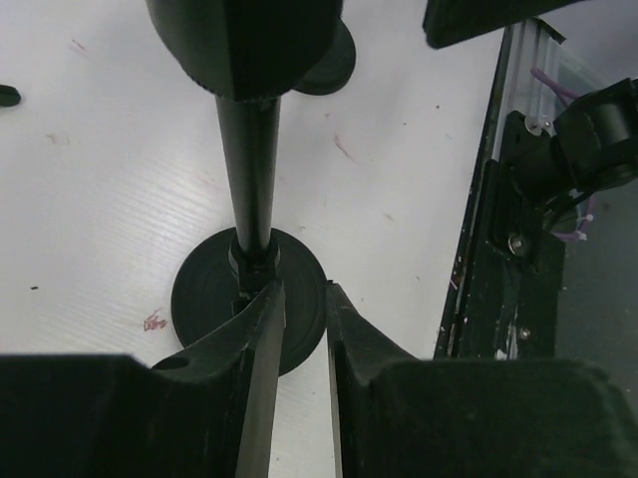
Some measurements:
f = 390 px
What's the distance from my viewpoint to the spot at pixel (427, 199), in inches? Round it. around 16 inches
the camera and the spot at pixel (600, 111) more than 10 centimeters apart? yes
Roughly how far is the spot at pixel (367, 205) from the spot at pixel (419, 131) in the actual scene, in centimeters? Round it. around 12 centimeters
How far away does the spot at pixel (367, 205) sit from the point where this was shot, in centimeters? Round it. around 38 centimeters
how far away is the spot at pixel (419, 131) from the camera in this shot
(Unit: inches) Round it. around 17 inches
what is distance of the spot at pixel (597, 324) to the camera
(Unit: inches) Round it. around 18 inches
